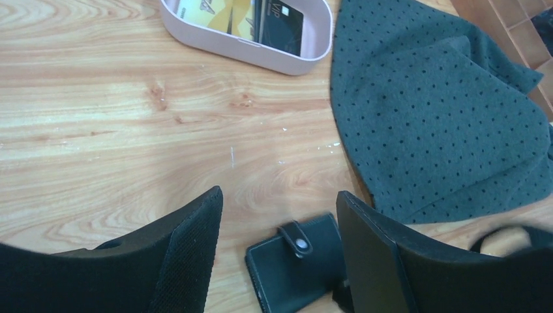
Input: What distance separates the compartmented box at <200, 37> from the camera (cm)? Round it.
Output: roughly 29 centimetres
Input: Which one are the fingertips closer to: the dotted grey cloth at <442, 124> or the card holder at <294, 262>?
Output: the card holder
Input: left or right of the gripper, the compartmented box at <200, 37>?
Output: left
